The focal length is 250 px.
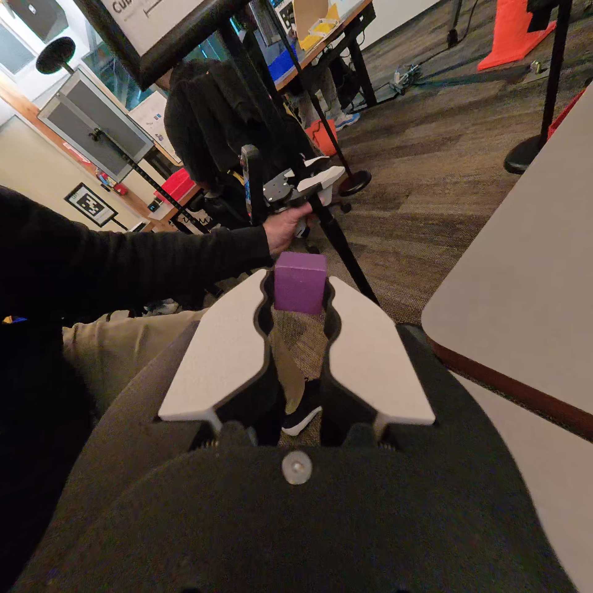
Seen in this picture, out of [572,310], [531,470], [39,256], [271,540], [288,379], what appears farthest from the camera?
[288,379]

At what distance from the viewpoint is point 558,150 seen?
0.211 metres

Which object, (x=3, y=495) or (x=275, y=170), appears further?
(x=275, y=170)

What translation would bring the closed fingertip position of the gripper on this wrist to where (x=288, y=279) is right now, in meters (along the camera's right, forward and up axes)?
(-0.005, -0.020, -0.002)

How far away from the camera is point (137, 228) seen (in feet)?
4.986

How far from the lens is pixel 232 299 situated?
103 mm

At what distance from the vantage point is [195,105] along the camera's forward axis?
35.49 inches

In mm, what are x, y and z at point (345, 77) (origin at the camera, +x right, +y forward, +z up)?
(494, 2495, 2191)

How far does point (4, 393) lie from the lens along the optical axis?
0.723 ft

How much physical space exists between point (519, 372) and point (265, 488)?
15.9 cm

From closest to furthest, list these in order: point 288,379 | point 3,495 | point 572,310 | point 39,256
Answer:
1. point 572,310
2. point 3,495
3. point 39,256
4. point 288,379

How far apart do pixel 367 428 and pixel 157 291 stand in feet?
1.355

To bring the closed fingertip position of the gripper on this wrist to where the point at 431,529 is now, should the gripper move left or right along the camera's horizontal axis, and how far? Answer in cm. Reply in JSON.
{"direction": "right", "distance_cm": 2.2}

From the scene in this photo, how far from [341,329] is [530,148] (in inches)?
59.78

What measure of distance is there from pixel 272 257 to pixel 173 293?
185 millimetres

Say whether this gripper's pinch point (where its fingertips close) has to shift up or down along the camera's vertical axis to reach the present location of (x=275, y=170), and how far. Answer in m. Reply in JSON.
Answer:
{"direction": "up", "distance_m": 0.554}

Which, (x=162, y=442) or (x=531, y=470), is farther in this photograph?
(x=531, y=470)

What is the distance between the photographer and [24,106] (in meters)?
2.900

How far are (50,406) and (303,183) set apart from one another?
443 millimetres

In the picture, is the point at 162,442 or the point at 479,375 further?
the point at 479,375

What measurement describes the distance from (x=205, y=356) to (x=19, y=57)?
6.097 m

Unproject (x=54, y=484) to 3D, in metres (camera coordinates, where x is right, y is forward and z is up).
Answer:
(-0.207, 0.213, -0.161)

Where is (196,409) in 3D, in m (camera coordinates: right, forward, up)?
(-0.025, 0.063, -0.029)

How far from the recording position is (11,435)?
0.207m

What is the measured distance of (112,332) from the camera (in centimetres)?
35.9

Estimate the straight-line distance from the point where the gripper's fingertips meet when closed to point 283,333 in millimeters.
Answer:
1151

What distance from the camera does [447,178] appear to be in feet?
4.245
